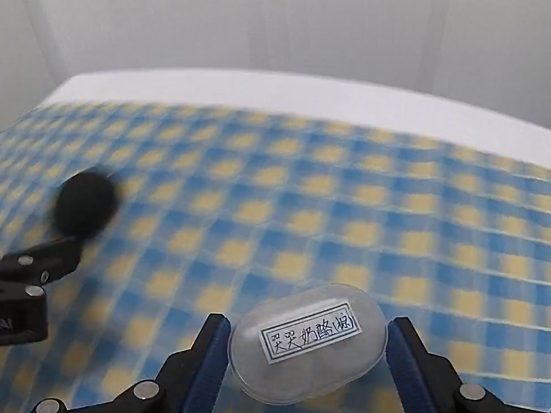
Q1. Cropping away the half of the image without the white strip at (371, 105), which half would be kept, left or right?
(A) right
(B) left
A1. A

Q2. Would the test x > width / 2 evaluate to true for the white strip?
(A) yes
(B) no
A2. A

